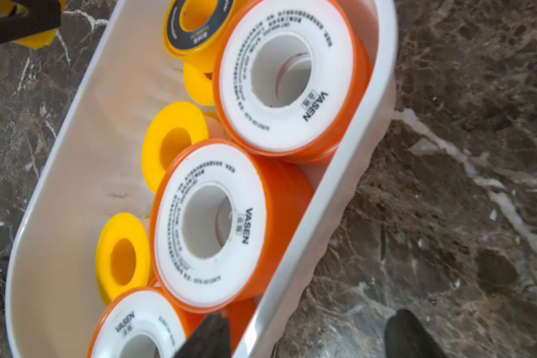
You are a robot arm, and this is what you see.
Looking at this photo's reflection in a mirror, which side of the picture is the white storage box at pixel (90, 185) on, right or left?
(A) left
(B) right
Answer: B
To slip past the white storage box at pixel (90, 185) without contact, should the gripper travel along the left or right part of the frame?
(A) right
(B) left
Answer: A
